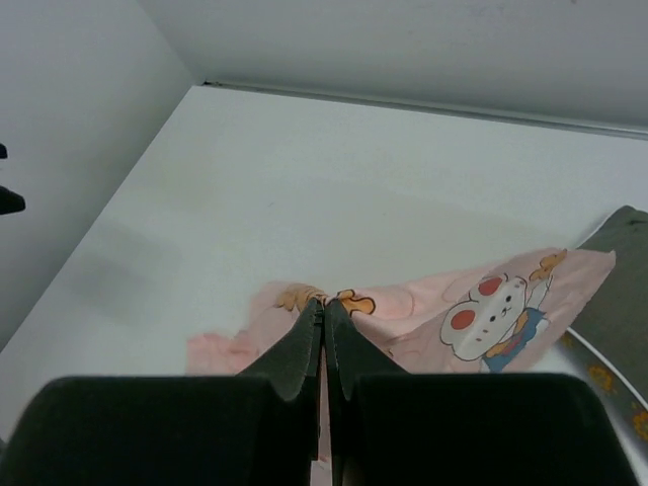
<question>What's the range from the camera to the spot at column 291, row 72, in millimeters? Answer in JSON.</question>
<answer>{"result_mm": 745}</answer>
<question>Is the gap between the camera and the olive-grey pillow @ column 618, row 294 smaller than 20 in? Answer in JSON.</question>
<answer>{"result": true}</answer>
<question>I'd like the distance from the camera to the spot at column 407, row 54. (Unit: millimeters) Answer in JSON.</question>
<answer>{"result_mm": 593}</answer>
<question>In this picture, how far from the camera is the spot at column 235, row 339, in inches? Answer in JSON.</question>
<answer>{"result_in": 20.4}</answer>
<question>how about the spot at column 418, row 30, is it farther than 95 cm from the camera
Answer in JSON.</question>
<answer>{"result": false}</answer>
